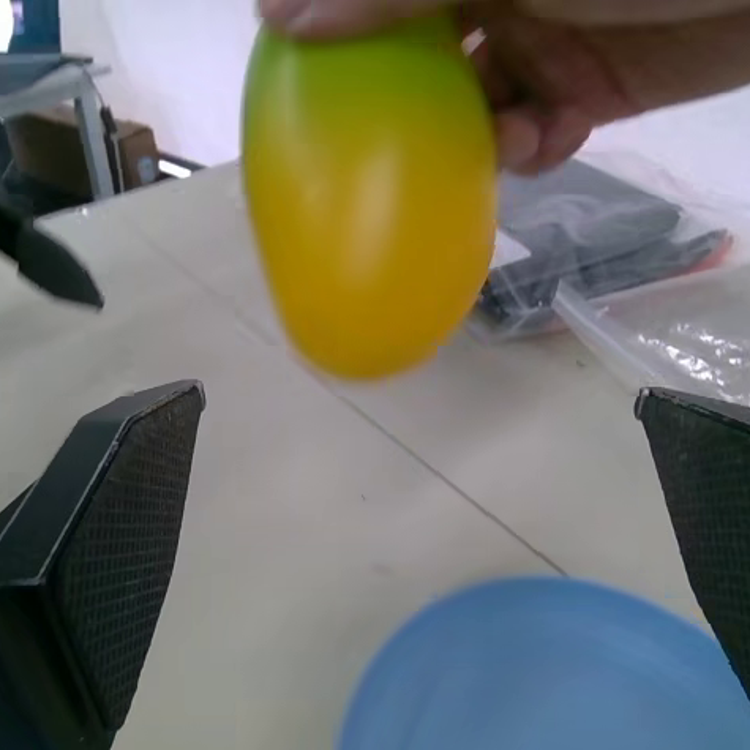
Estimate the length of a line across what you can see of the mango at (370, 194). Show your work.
Actual size ~ 6.8 cm
Edges: (361, 37), (382, 376)
Apparent size = sqrt((382 - 361)**2 + (376 - 37)**2) = 340 px
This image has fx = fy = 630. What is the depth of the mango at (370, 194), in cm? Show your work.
Depth = focal length * actual size / apparent size = 630 * 6.8 / 340 = 12.6 cm
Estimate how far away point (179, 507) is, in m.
0.09
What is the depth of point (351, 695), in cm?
27.2
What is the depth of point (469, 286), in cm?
13.6
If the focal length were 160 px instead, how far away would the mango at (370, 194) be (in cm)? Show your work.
Depth = focal length * actual size / apparent size = 160 * 6.8 / 340 = 3.2 cm
